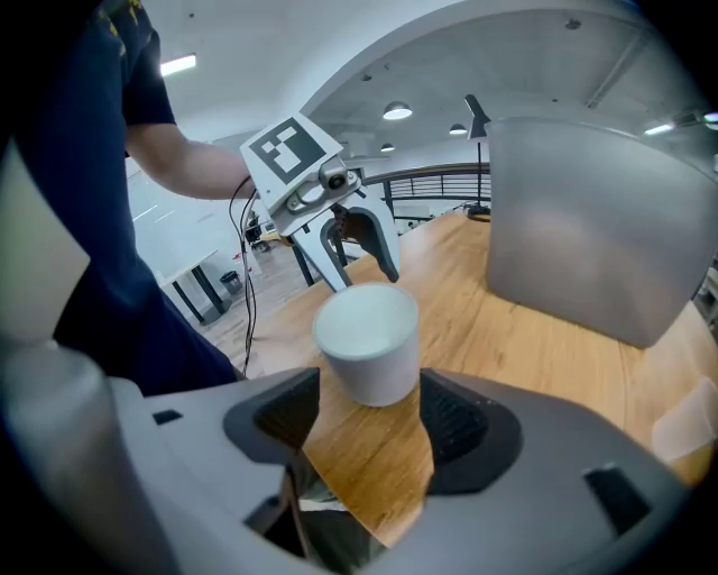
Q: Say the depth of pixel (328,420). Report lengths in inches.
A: Approximately 5.8 inches.
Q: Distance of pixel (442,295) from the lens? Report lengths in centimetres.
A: That's 27.0 centimetres.
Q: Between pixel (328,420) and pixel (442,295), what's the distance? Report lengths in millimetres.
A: Estimated: 243 millimetres.
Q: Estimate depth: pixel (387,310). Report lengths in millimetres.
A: That's 133 millimetres.
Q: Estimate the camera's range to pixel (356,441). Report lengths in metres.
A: 0.127 metres from the camera.
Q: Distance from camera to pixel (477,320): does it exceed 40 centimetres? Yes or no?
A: no
